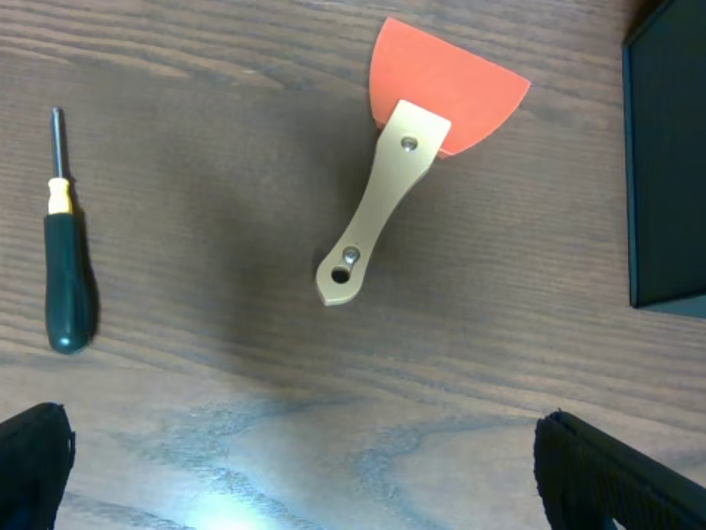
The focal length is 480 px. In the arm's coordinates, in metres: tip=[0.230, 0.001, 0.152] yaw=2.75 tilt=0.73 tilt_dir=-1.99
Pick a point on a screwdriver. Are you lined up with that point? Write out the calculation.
Screwdriver: pixel (69, 296)
Going straight down, the gripper lands at: (295, 412)
Error right in the picture ≈ -0.120 m
Error up in the picture ≈ 0.058 m
Picture right, in the arm's axes = (cos(yaw), sin(yaw)) = (cos(2.75), sin(2.75)) = (-0.924, 0.382)
Picture up, in the arm's axes = (-sin(yaw), cos(yaw)) = (-0.382, -0.924)
Move = error right × picture right + error up × picture up = -0.120 × (-0.924, 0.382) + 0.058 × (-0.382, -0.924) = (0.089, -0.099) m
Target = tip + move = (0.230, 0.001) + (0.089, -0.099) = (0.319, -0.098) m
Length of the move = √(0.089² + (-0.099)²) = 0.133 m
Lined up (within 0.02 m)? 0.133 ≥ 0.02, so no
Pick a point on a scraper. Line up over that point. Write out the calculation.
Scraper: pixel (444, 96)
Going straight down, the gripper lands at: (295, 412)
Error right in the picture ≈ 0.087 m
Error up in the picture ≈ 0.185 m
Picture right, in the arm's axes = (cos(yaw), sin(yaw)) = (cos(2.75), sin(2.75)) = (-0.924, 0.382)
Picture up, in the arm's axes = (-sin(yaw), cos(yaw)) = (-0.382, -0.924)
Move = error right × picture right + error up × picture up = 0.087 × (-0.924, 0.382) + 0.185 × (-0.382, -0.924) = (-0.151, -0.138) m
Target = tip + move = (0.230, 0.001) + (-0.151, -0.138) = (0.079, -0.137) m
Length of the move = √((-0.151)² + (-0.138)²) = 0.205 m
Lined up before the move (within 0.02 m)? 0.205 ≥ 0.02, so no
